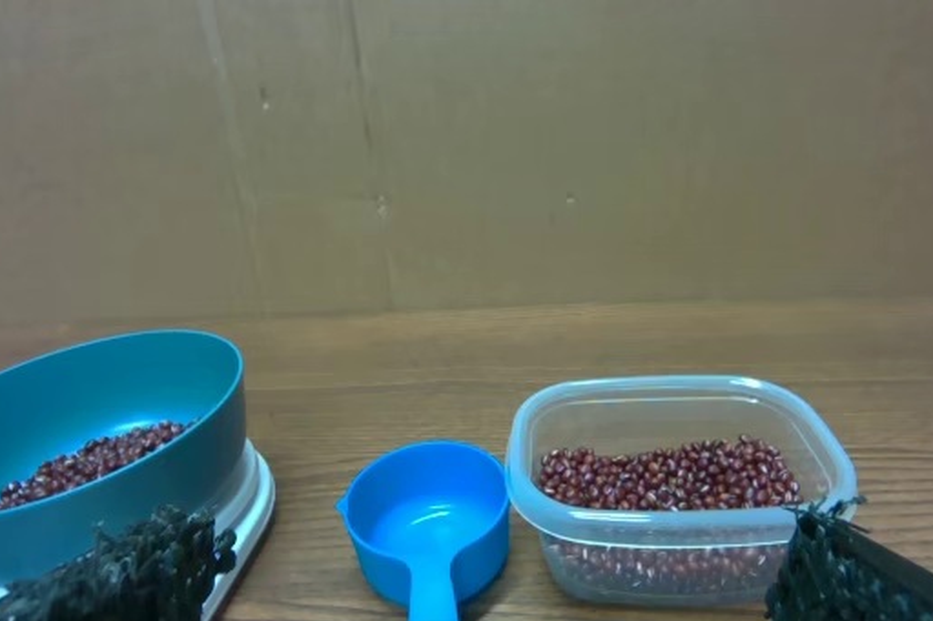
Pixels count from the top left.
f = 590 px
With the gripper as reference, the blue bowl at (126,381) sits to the left.
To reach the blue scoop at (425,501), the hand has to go left.
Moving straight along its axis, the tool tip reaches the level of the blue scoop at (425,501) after 20.3 centimetres.
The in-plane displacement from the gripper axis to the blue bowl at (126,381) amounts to 24.5 centimetres left and 11.9 centimetres down.
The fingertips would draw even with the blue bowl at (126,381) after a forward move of 25.6 centimetres.
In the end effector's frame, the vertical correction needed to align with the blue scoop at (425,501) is 17.0 centimetres down.
